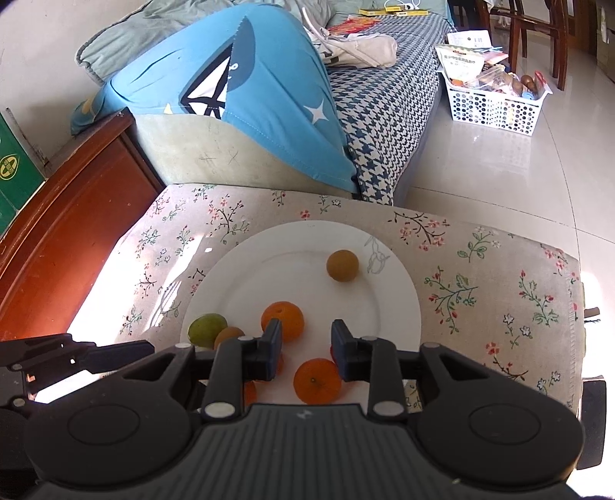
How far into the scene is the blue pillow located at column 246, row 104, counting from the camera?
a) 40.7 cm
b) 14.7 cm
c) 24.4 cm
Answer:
c
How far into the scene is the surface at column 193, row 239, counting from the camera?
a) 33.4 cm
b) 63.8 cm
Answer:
a
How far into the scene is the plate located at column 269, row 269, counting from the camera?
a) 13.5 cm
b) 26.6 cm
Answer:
b
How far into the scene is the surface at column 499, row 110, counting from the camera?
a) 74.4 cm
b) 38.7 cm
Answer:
a
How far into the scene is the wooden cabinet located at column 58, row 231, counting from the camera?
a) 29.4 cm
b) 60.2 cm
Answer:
a
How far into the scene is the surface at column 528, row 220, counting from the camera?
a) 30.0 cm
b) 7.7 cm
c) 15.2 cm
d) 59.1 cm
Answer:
d
